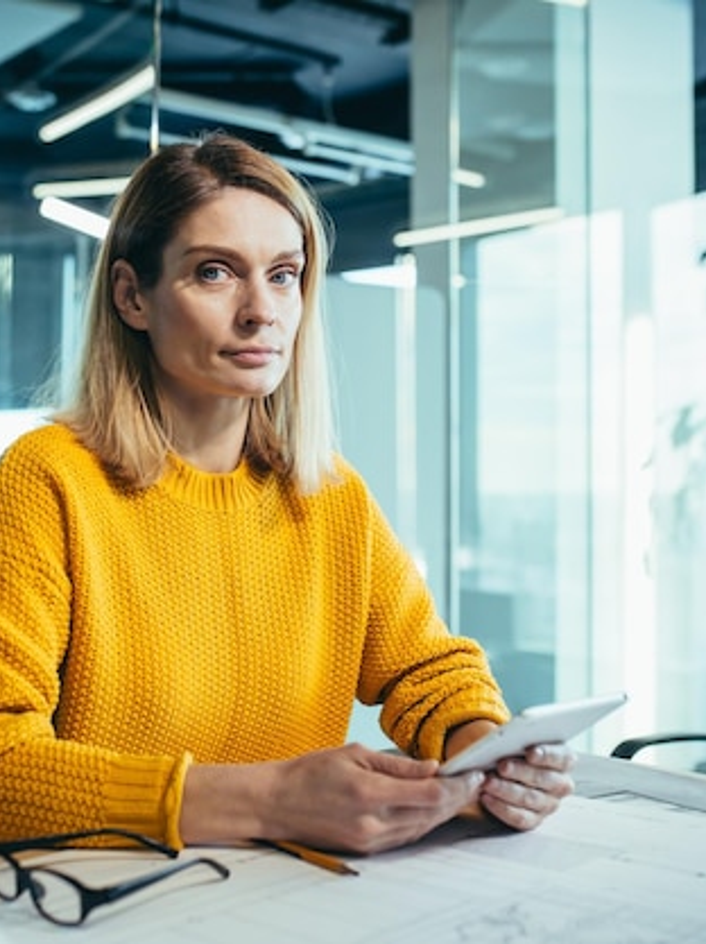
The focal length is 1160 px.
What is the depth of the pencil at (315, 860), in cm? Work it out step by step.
Edges: (264, 841), (358, 876)
Actual size across the view ≈ 8.2 cm
Apparent size = √((358 − 264)² + (876 − 841)²) = 100 px
Depth = focal length × actual size ÷ apparent size = 1160 × 8.2 ÷ 100 = 95.1 cm
